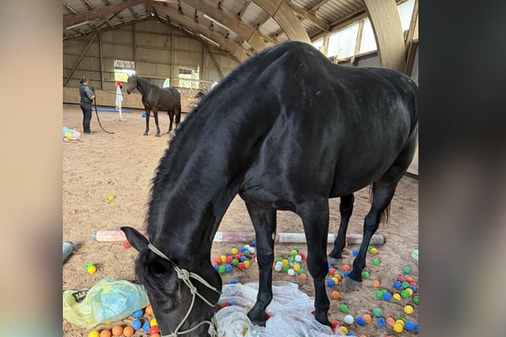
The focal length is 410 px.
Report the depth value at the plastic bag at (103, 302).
203.3cm or so.
